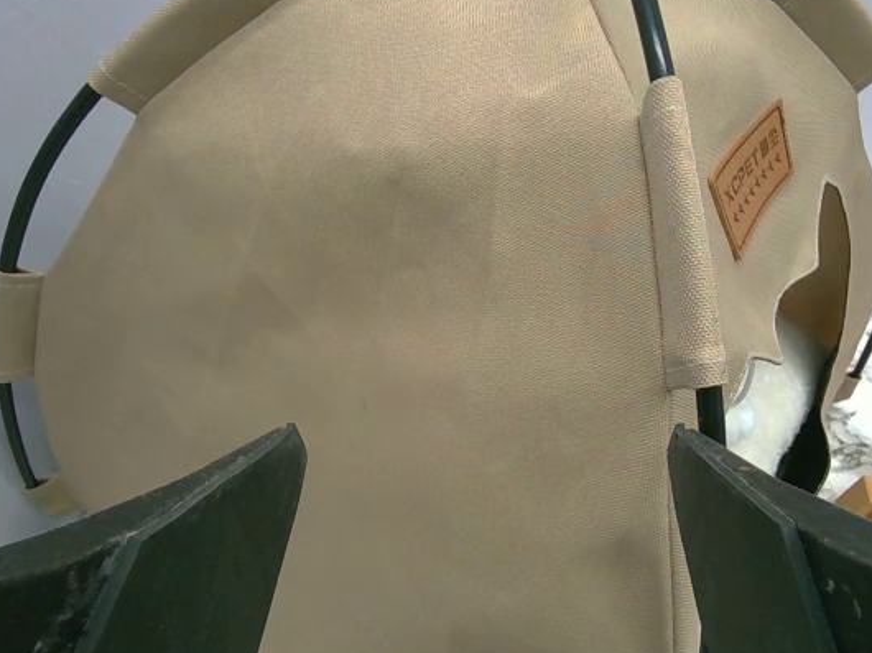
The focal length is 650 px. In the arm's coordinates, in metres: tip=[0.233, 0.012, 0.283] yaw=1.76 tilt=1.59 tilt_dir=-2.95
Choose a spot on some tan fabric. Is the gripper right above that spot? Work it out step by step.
Tan fabric: pixel (821, 2)
Spot straight below the gripper: (465, 599)
Error right in the picture ≈ 0.122 m
Error up in the picture ≈ 0.182 m
Picture right, in the arm's axes = (cos(yaw), sin(yaw)) = (cos(1.76), sin(1.76)) = (-0.188, 0.982)
Picture up, in the arm's axes = (-sin(yaw), cos(yaw)) = (-0.982, -0.188)
Move = error right × picture right + error up × picture up = 0.122 × (-0.188, 0.982) + 0.182 × (-0.982, -0.188) = (-0.202, 0.086) m
Target = tip + move = (0.233, 0.012) + (-0.202, 0.086) = (0.031, 0.098) m
Distance to move = √((-0.202)² + 0.086²) = 0.220 m
Lined up (within 0.02 m)? 0.220 ≥ 0.02, so no
